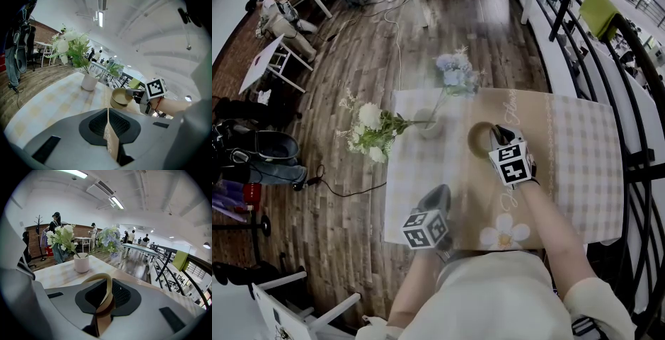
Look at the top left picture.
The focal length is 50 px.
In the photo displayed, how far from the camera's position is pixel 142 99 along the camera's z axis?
181 millimetres

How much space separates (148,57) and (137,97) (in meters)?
4.517

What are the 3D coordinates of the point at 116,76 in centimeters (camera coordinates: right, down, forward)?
(6.4, -5.9, 33.6)

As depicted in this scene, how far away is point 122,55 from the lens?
3173mm

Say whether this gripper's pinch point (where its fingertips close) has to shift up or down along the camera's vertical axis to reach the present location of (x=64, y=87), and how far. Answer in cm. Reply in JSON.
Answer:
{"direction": "up", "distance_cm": 4.3}

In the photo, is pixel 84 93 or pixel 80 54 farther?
pixel 84 93

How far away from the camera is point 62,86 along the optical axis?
0.598 feet

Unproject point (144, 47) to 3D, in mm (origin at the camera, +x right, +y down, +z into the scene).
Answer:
(2411, -2420, 2229)

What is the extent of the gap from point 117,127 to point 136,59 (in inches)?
171.44

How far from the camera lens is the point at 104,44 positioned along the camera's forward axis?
9.283ft

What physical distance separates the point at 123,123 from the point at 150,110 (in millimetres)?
184

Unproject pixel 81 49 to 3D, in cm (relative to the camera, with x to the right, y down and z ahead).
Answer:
(-9.5, -13.4, 15.0)

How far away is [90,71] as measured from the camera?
28.9 centimetres

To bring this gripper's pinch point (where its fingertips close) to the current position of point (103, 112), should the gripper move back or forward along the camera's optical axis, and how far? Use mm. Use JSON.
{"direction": "back", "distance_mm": 19}

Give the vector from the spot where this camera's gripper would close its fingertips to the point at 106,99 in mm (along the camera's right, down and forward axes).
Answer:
(-12, 35, 185)

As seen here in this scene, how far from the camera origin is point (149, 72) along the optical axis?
366.8 cm

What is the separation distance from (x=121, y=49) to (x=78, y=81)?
3.816 metres

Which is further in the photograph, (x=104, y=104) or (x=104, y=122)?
(x=104, y=104)

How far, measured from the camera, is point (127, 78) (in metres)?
1.535

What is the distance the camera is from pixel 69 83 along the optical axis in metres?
0.226

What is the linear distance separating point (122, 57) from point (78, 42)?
385.5 cm

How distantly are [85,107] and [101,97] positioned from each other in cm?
12.3

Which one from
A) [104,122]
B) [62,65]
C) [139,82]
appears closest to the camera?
[104,122]

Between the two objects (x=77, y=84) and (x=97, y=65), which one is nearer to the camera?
(x=77, y=84)

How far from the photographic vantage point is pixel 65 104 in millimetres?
135

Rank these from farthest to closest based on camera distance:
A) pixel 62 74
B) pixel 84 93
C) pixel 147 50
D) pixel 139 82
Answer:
pixel 147 50, pixel 62 74, pixel 139 82, pixel 84 93

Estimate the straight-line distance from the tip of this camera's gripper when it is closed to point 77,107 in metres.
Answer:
0.127
